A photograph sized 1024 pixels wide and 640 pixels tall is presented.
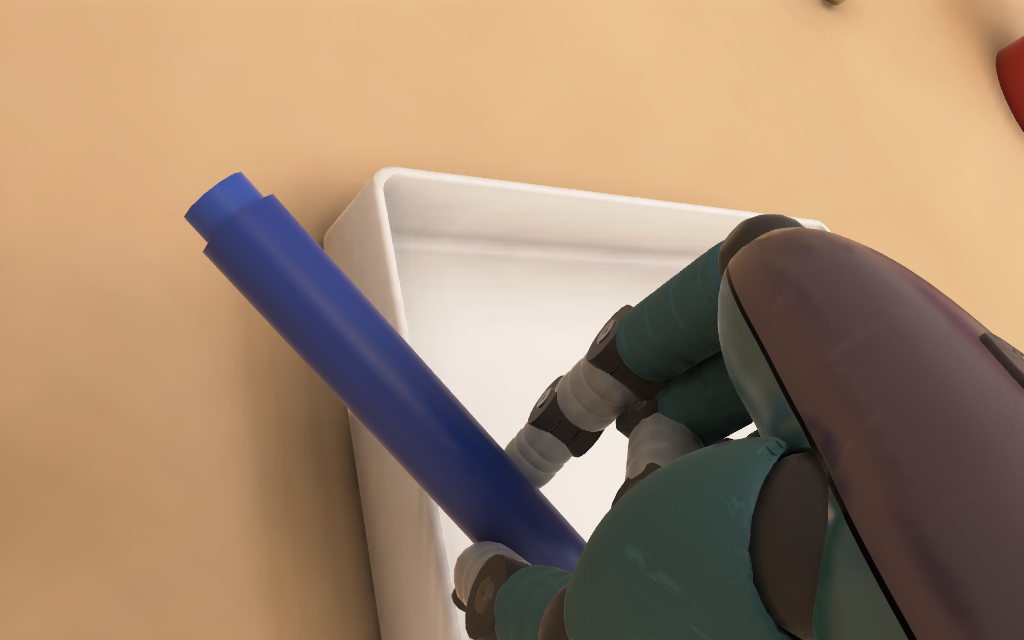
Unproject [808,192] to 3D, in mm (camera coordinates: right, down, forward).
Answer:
(189, -81, 520)

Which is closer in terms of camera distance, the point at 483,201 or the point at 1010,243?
the point at 483,201

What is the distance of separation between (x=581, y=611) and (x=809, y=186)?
1.520 ft

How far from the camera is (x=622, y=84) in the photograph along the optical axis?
17.77 inches

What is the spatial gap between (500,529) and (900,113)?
0.589 metres

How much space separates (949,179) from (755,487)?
0.650 meters

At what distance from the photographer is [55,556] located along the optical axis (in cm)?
22.6

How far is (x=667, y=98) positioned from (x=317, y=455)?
30.3cm

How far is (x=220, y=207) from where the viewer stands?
17.1 centimetres

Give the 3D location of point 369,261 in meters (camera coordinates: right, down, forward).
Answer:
(-0.047, -0.019, 0.271)

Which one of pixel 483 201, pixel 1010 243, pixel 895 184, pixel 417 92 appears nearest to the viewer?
pixel 483 201

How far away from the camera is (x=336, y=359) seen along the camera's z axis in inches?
6.91

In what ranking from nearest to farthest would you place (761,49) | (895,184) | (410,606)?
1. (410,606)
2. (761,49)
3. (895,184)

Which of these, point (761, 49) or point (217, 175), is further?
point (761, 49)

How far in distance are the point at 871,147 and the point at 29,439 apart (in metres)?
0.559

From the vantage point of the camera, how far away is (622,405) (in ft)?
0.596

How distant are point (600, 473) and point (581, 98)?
200 millimetres

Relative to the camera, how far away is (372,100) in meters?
0.348

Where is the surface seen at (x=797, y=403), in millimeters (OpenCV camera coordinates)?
(35, 10, 101)

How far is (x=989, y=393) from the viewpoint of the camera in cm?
9.0

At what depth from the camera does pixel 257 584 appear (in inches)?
9.93

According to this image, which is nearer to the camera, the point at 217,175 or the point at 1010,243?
the point at 217,175

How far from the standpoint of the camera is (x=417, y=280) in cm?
32.2
